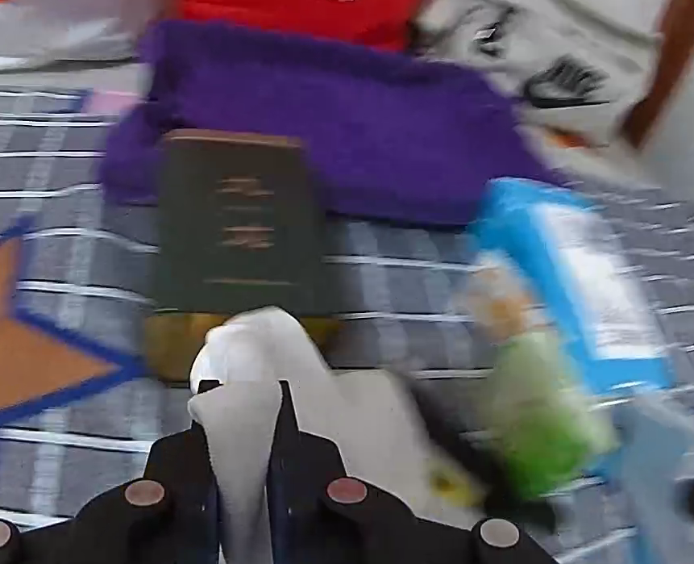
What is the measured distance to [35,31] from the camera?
0.985 feet

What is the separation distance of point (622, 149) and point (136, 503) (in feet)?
2.422

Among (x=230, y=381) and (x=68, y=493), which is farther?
(x=68, y=493)

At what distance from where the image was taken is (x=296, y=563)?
70 mm

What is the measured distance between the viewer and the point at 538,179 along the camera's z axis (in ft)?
1.330

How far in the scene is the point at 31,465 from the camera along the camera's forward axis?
0.169 metres

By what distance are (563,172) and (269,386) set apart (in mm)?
461

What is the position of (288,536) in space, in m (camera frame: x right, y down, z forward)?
(-0.008, 0.043, 0.075)

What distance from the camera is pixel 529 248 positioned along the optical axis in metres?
0.281

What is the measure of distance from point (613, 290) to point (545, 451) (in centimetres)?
11.8

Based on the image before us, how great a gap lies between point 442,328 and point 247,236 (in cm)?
14.0

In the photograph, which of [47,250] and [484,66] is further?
[484,66]

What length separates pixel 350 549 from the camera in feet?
0.243

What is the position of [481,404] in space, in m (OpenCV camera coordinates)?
(0.077, 0.067, 0.263)

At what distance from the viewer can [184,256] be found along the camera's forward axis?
191mm

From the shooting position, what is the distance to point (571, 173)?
0.486 m

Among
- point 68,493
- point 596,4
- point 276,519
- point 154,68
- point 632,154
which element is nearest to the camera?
point 276,519

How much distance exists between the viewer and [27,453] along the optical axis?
0.171 metres

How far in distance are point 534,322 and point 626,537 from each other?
15.4 cm

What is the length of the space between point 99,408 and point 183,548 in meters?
0.154

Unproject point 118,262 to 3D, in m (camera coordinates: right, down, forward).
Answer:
(-0.121, -0.010, 0.245)

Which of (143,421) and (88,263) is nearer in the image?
(143,421)

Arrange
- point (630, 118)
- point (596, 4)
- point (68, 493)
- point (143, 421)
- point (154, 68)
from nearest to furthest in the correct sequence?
point (68, 493)
point (143, 421)
point (154, 68)
point (596, 4)
point (630, 118)
